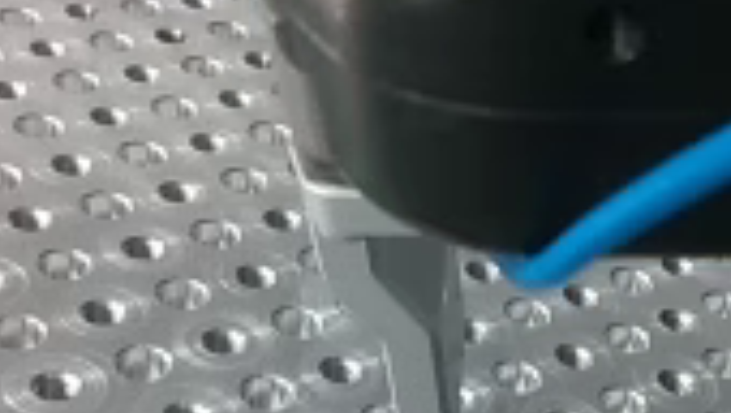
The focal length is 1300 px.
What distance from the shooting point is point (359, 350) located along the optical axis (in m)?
0.23

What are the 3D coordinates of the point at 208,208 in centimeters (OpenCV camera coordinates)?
(-3.0, 0.1, 26.1)

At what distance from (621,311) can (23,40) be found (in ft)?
0.46

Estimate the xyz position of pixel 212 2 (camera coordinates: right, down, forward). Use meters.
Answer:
(-0.036, -0.048, 0.334)

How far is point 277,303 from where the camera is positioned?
0.24 metres

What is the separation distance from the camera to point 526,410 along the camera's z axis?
22.5cm

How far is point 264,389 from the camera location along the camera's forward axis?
0.725ft

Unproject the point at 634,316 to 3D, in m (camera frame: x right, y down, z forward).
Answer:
(0.052, 0.021, 0.253)

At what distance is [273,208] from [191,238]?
20 mm

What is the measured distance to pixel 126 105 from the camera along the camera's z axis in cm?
28.7

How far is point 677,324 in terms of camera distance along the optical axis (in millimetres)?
257

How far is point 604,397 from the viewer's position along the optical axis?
0.23 metres

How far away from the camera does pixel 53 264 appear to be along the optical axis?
242 millimetres

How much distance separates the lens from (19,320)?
0.23m
